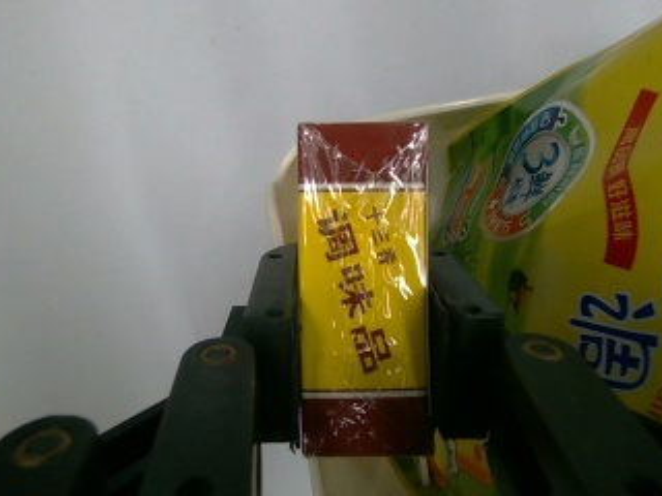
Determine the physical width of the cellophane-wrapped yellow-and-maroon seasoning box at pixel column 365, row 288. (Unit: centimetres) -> Looks like 2.4 cm.
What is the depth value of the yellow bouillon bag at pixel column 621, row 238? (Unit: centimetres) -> It's roughly 9.2 cm from the lens.
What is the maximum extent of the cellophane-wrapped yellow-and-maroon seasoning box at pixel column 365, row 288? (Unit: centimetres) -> That's around 6.2 cm.
